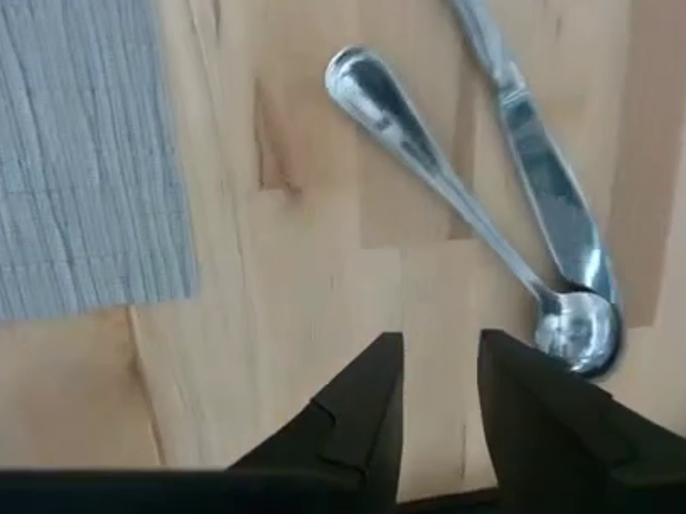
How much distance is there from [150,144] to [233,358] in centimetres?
8.5

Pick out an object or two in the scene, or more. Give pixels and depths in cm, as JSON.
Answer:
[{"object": "knife", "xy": [519, 113], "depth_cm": 19.8}, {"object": "spoon", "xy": [459, 206], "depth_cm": 20.8}]

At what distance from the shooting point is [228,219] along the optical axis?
20.0 cm

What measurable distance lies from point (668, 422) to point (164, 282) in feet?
0.790

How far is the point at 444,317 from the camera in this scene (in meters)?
0.222

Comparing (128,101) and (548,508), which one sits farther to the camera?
(128,101)

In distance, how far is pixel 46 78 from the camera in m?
0.179

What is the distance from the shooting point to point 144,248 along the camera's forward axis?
20.0cm

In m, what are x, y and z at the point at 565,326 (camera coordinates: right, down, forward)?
(0.094, 0.029, 0.224)

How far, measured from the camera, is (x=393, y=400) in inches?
2.98

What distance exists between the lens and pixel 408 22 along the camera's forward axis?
18.6 centimetres

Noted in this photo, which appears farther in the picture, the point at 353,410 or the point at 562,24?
the point at 562,24

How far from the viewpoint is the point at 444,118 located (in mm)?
197

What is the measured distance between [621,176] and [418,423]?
134 mm

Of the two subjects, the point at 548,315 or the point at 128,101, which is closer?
the point at 128,101

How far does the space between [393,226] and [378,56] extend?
0.201ft

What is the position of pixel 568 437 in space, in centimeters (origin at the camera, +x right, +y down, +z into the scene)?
(2.7, 2.1, 6.3)

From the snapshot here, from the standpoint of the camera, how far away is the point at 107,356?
0.211m
